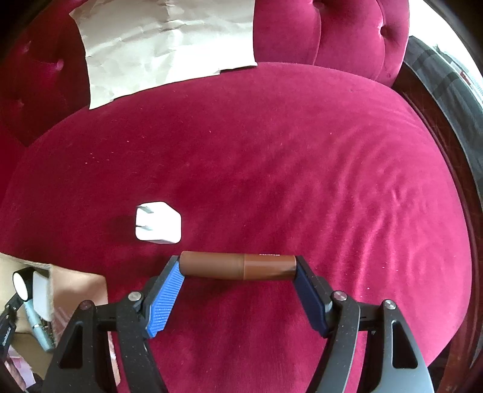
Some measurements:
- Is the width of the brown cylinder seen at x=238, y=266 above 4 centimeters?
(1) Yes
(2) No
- (2)
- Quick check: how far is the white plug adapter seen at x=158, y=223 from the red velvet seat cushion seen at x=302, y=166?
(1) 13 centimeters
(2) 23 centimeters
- (1)
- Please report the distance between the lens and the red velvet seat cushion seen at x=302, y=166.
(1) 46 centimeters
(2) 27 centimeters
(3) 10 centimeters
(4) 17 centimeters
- (4)
